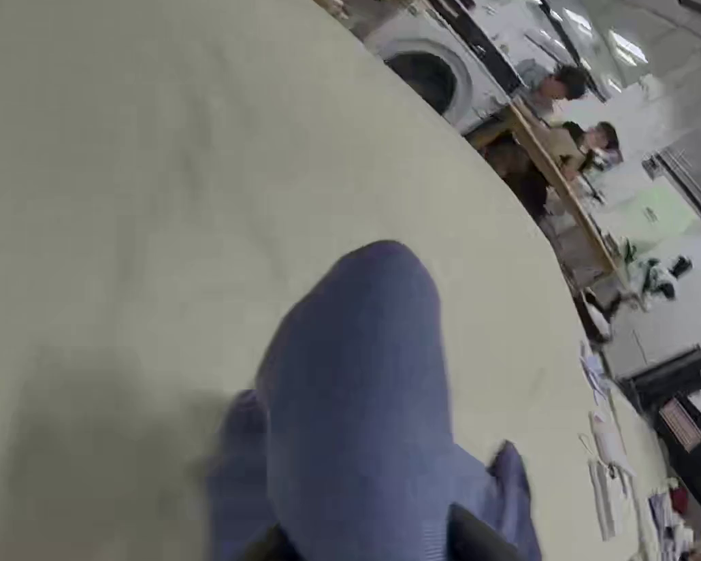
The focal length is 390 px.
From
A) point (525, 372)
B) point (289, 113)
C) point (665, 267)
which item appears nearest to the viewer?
point (289, 113)

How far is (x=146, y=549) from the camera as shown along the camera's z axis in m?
0.131

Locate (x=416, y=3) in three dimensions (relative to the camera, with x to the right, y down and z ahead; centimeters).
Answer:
(22.1, -100.7, 116.7)

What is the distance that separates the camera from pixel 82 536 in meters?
0.115

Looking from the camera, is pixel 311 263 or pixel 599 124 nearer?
pixel 311 263

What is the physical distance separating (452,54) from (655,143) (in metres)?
6.721

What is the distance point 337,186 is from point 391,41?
1.210 meters

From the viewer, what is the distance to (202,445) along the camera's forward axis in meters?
0.179

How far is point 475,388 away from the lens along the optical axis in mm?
406

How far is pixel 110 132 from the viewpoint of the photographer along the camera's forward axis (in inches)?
8.86

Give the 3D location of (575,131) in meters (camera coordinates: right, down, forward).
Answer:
(1.525, -1.057, 2.255)

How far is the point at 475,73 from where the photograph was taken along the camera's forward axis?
1.356 m

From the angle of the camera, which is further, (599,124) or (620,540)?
(599,124)

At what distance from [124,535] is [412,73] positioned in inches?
63.91

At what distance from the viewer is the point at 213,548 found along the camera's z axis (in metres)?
0.151

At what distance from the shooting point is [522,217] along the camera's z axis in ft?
3.827

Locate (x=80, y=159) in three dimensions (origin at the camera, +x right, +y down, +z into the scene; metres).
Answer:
(-0.169, -0.077, 0.200)

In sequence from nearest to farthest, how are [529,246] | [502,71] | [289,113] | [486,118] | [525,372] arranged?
1. [289,113]
2. [525,372]
3. [529,246]
4. [502,71]
5. [486,118]

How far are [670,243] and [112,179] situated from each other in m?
5.697

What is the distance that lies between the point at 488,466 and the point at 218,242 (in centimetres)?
32.5

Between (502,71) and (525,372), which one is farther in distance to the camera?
(502,71)

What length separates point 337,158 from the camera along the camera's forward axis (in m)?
0.438

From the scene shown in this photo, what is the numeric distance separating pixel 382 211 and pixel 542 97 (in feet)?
7.532
